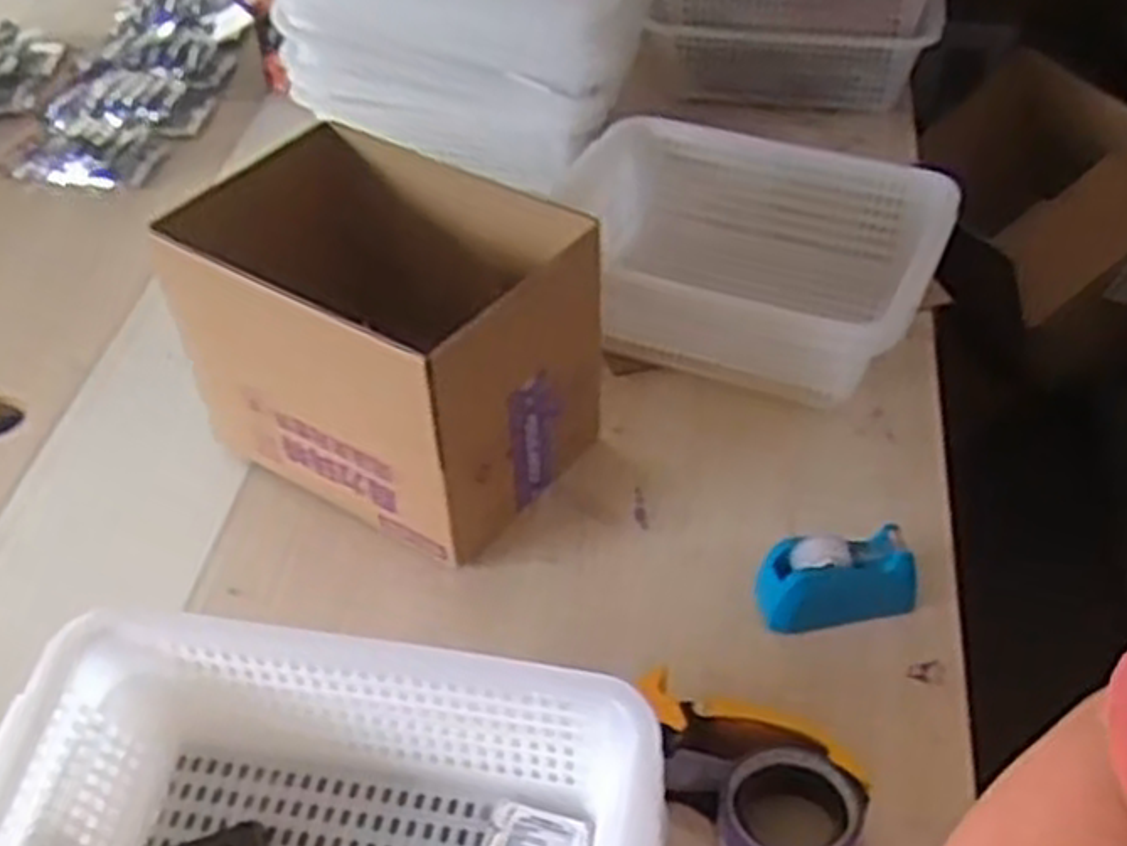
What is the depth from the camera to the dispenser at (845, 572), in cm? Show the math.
Edges: (753, 591), (917, 569)
True span across the view ≈ 12.6 cm
Span in pixels = √((917 − 753)² + (591 − 569)²) = 165 px
Focal length ≈ 1190 px
Depth = focal length × true span ÷ span in pixels = 1190 × 12.6 ÷ 165 = 90.9 cm
